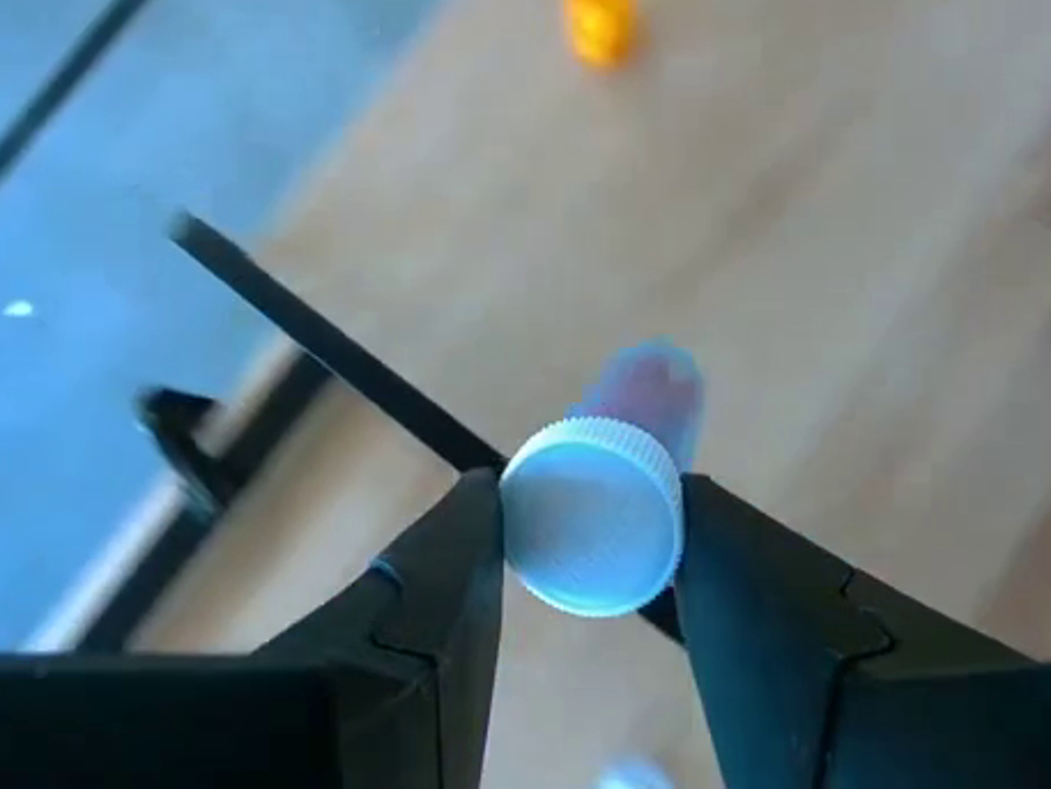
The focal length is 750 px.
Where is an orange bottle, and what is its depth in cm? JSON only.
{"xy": [601, 8], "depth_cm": 23.4}
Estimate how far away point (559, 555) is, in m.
0.10
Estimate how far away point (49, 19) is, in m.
1.50
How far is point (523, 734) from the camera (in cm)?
36.3
